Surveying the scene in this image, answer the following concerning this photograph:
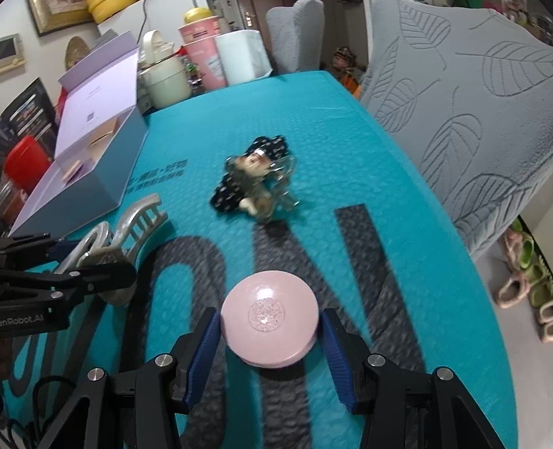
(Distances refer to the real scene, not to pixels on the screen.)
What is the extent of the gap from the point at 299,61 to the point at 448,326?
62.8cm

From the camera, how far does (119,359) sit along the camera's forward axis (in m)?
0.123

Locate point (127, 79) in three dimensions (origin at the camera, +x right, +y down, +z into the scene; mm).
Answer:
(-294, -304, 355)

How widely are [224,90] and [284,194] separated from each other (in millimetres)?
348

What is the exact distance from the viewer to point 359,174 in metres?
0.193

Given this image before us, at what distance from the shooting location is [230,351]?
0.120m

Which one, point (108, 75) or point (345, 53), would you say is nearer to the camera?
point (108, 75)

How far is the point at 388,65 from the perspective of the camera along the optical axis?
12.71 inches

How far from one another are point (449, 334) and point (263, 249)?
131 mm

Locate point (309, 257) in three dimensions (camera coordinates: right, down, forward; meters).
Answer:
(0.021, 0.021, 0.153)

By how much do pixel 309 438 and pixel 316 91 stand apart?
39.5 centimetres

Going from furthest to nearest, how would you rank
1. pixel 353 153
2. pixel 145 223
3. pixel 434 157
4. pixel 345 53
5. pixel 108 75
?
pixel 345 53 > pixel 108 75 > pixel 434 157 > pixel 353 153 > pixel 145 223

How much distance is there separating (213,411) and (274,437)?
0.118ft

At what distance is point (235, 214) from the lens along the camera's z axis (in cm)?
19.2

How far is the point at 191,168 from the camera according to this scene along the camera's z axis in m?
0.252

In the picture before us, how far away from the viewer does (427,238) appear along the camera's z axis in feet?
0.463

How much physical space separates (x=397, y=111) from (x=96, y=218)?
0.442m

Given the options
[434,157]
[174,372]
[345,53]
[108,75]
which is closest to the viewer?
[174,372]

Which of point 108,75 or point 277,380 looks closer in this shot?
point 277,380

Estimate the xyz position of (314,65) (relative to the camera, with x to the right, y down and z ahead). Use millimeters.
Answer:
(103, -435, 549)

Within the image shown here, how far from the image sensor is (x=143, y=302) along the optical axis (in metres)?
0.151

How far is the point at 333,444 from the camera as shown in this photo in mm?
76
